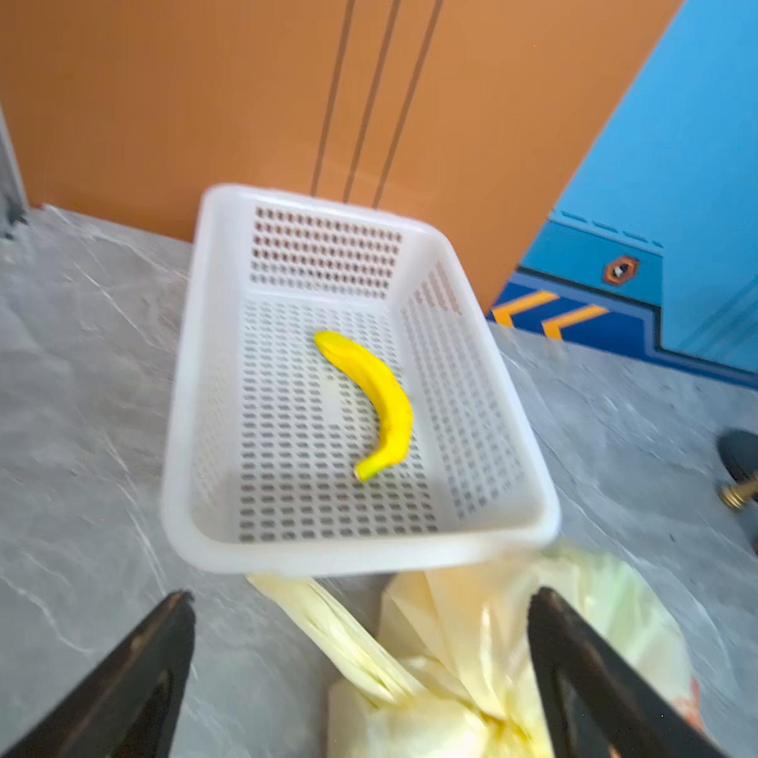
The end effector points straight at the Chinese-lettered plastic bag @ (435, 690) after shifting 2 in right and 7 in down.
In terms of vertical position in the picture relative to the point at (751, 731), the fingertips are further up.
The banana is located 14 in from the end effector's fingertips.
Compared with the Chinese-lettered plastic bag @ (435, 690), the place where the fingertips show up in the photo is higher.
